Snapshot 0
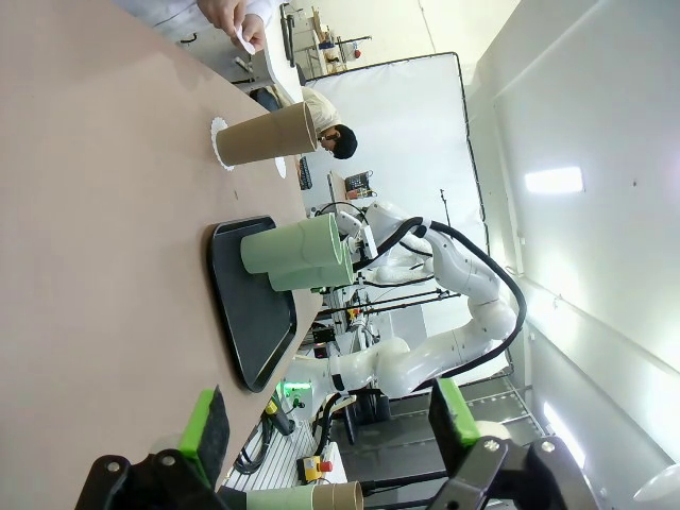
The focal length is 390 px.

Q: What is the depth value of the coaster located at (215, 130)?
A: 0.603 m.
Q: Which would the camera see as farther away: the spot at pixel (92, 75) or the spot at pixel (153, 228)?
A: The spot at pixel (153, 228).
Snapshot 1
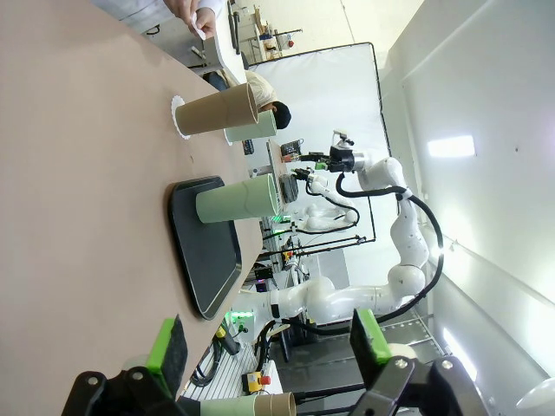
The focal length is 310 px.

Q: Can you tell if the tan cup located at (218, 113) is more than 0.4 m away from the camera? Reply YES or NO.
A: YES.
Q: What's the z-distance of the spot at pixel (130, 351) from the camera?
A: 0.329 m.
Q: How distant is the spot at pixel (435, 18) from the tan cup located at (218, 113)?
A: 3.189 m.
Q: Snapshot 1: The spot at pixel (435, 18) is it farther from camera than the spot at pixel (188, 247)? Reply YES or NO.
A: YES.
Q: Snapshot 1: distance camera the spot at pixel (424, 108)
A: 3.411 m.
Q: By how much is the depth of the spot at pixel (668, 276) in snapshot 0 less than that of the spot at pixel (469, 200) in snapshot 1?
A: 1.133 m.
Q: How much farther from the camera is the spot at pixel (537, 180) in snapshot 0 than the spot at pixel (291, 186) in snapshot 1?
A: 0.462 m.
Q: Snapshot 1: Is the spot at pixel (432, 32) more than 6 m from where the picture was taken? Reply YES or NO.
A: NO.
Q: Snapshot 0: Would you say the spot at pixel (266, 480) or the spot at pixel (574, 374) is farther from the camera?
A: The spot at pixel (574, 374).
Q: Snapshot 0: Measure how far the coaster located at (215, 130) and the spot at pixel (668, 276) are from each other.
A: 2.345 m.
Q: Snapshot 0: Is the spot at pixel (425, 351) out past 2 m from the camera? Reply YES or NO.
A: NO.
